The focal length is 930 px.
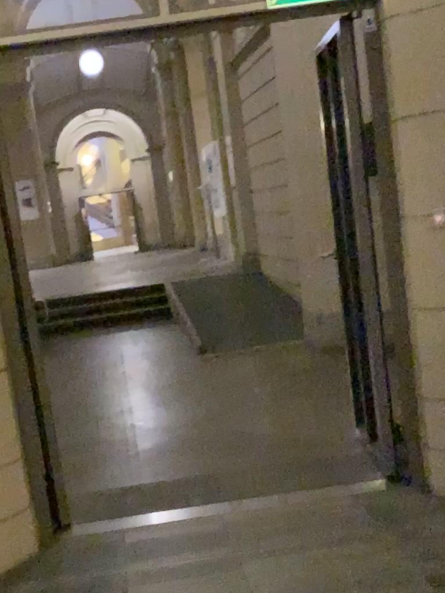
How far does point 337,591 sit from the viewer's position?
3.26 meters

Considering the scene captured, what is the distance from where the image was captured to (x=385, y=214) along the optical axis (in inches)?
167

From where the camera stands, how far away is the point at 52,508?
14.1 ft

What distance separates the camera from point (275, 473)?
4.69 meters

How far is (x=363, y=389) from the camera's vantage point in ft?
15.7

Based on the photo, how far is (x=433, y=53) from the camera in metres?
3.86

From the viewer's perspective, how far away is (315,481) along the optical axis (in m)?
4.50

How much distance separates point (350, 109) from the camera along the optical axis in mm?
4426
